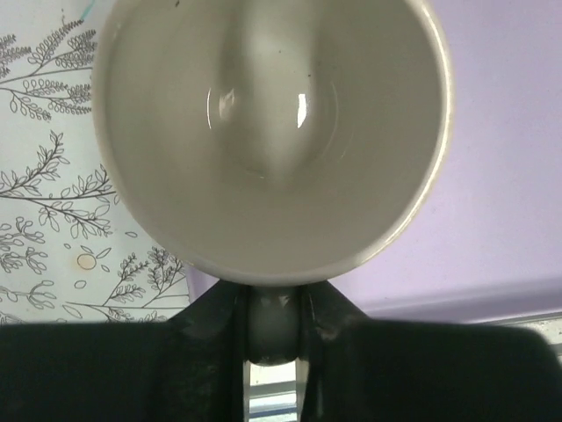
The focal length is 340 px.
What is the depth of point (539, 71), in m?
0.163
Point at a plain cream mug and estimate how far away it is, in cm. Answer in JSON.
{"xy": [370, 87], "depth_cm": 10.4}
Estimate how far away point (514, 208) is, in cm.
18.4
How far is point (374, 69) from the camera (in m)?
0.098
